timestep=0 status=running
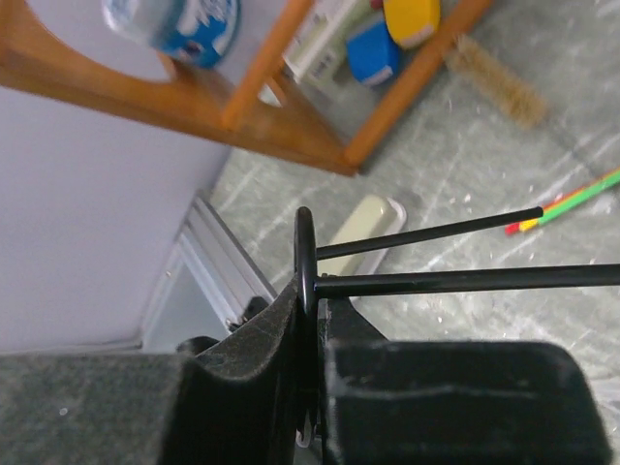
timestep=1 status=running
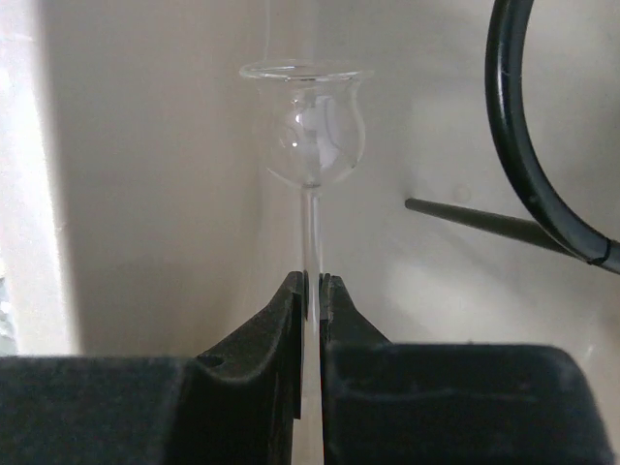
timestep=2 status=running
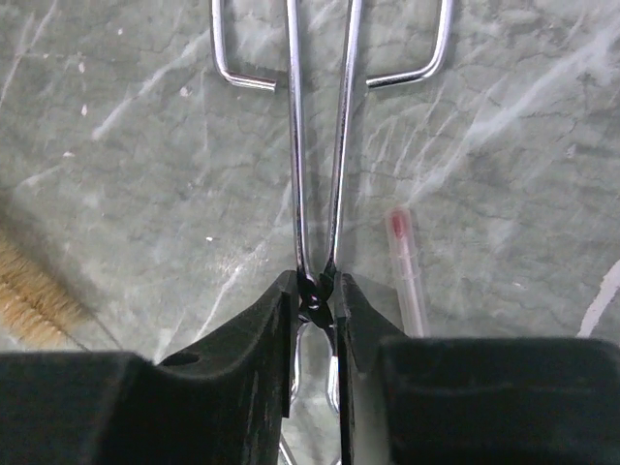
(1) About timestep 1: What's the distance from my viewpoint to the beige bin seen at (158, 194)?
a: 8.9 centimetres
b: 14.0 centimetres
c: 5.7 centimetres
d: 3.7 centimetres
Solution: a
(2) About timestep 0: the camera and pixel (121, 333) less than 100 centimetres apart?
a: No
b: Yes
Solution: b
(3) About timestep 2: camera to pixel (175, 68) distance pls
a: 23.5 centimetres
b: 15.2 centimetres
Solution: b
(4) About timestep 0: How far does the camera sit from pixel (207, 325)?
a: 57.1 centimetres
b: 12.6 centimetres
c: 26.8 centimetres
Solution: a
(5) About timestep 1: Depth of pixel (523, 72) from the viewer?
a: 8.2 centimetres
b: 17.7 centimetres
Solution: b
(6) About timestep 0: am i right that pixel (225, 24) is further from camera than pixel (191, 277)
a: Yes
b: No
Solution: b
